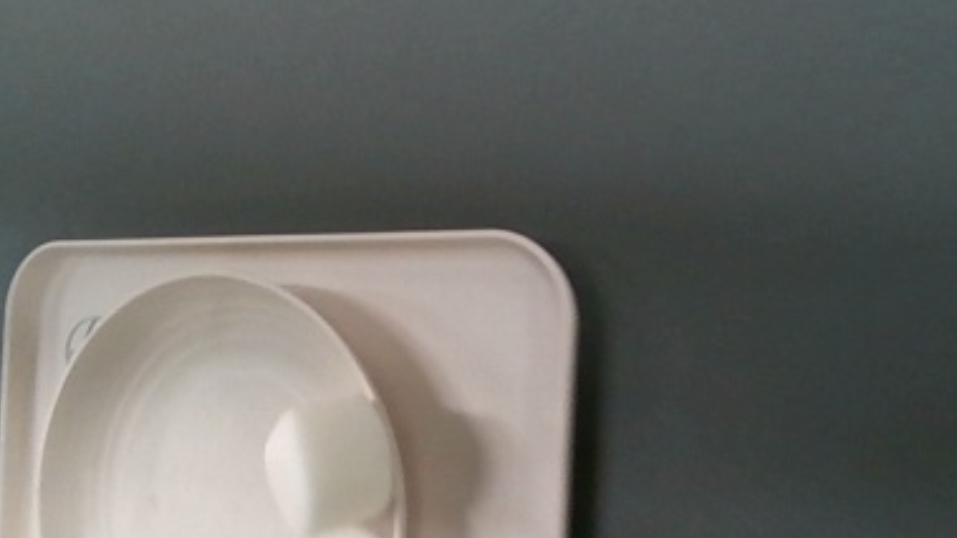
the bun at [334, 463] breadth (mm): 53
est. distance the tray at [506, 385] to the plate at [135, 493] (mm): 202
the plate at [135, 493] depth value (mm): 457
depth reading for the bun at [334, 463] (mm): 375
